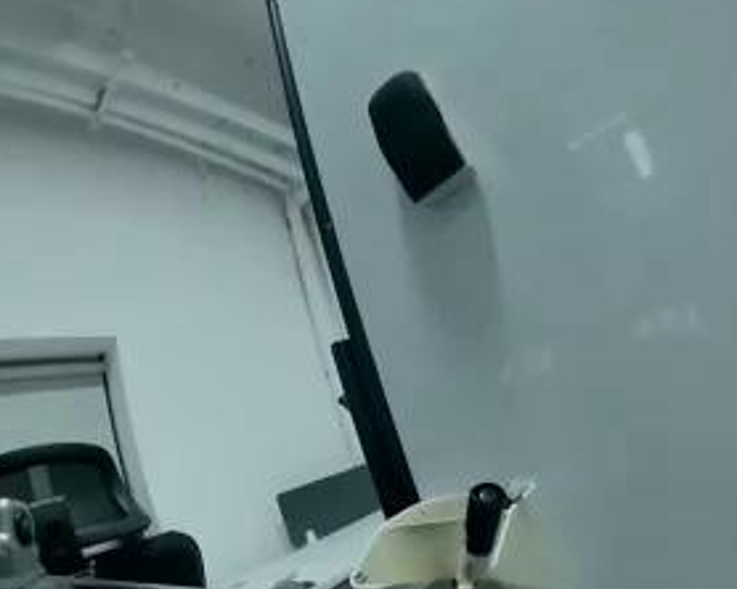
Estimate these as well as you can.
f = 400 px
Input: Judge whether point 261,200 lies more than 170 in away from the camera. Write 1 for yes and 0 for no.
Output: 0
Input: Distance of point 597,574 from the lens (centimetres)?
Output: around 19.9 cm
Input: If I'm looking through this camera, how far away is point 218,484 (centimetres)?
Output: around 158.2 cm
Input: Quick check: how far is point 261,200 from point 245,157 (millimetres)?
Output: around 306 mm
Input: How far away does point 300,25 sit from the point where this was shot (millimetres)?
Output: around 502 mm
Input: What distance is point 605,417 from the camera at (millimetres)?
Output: around 215 mm
